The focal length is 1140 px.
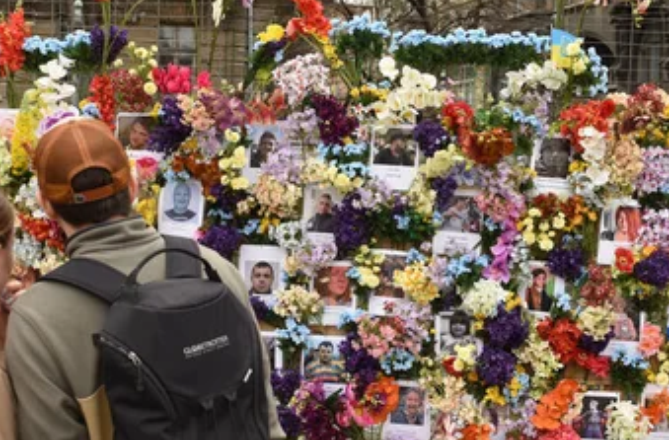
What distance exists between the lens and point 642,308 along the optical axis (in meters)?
5.55

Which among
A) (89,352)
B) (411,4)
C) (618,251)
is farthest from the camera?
(411,4)

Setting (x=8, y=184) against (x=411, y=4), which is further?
(x=411, y=4)

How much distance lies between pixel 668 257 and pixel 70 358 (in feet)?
12.1

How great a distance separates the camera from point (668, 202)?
5.56 m

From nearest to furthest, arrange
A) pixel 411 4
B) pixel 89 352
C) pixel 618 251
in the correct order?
pixel 89 352 < pixel 618 251 < pixel 411 4

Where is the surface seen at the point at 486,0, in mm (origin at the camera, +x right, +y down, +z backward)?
(2536, -3651, -19019)

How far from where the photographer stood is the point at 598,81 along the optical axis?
568 centimetres

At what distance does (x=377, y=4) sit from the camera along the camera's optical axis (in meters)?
14.7

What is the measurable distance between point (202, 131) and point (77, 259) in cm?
330

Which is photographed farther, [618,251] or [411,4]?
[411,4]

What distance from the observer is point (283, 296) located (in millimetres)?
5734

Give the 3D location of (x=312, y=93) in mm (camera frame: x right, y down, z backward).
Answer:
(-109, -637, -5777)

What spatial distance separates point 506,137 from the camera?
5.44 m

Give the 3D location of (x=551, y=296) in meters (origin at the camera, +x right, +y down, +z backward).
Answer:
(1.08, 0.38, -5.61)

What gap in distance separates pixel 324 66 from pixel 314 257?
0.98 m

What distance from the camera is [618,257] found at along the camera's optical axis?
5456 millimetres

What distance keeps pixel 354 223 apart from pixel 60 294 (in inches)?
130

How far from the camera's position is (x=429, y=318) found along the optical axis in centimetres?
567

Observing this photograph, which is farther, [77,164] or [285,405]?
[285,405]

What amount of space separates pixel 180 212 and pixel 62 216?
3297 millimetres

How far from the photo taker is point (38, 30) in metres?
8.61

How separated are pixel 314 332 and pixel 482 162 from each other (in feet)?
4.03
